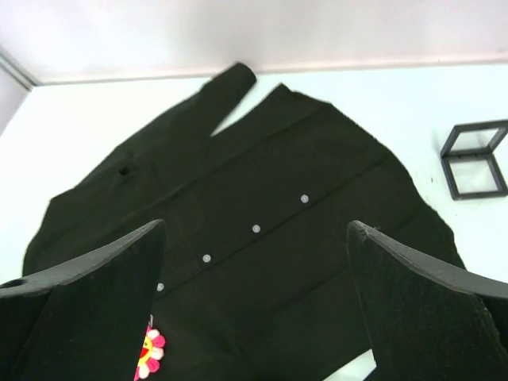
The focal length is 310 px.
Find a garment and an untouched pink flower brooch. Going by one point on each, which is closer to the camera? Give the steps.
Garment: pixel (256, 200), depth ≈ 50.9 cm
Untouched pink flower brooch: pixel (152, 352), depth ≈ 41.9 cm
Comparison: 41.9 < 50.9
Closer to the camera: untouched pink flower brooch
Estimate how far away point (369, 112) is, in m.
0.552
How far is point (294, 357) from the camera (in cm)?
38.9
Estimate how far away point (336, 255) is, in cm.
43.9
